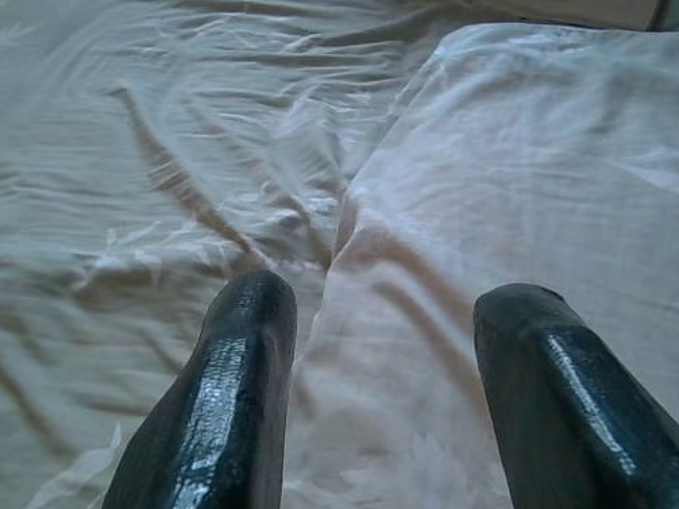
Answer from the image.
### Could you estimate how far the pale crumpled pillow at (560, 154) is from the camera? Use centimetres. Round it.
37 centimetres from the camera.

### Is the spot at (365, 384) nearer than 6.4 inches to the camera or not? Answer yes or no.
no

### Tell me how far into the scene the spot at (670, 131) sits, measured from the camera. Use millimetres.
It's about 377 millimetres away.

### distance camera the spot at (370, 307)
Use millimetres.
304 millimetres, roughly.

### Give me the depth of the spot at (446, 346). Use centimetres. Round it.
Around 28 centimetres.

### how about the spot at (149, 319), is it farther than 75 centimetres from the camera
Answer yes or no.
no

